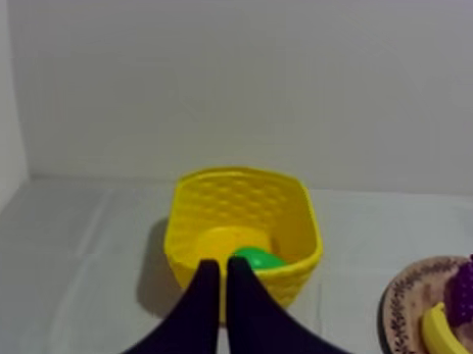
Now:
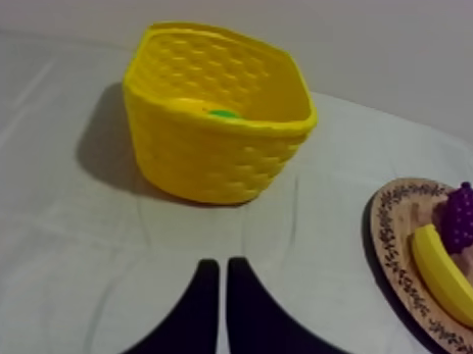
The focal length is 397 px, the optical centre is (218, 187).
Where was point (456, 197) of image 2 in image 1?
[463, 271]
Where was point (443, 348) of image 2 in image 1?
out of view
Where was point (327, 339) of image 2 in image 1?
out of view
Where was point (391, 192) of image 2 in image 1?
[404, 280]
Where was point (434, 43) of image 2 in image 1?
[435, 120]
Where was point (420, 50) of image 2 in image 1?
[423, 130]
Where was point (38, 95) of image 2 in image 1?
[95, 241]
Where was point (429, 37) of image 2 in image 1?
[429, 116]
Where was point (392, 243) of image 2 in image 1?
[403, 329]
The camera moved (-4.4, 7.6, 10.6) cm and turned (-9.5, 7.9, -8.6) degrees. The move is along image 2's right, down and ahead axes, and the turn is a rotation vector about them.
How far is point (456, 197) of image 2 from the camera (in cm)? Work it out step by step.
In image 1: (463, 271)
Lens distortion: too large to triangulate
Depth by eye ≈ 46.9 cm
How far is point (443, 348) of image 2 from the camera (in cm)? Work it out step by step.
In image 1: out of view, so can't triangulate
Depth by eye ≈ 32.2 cm
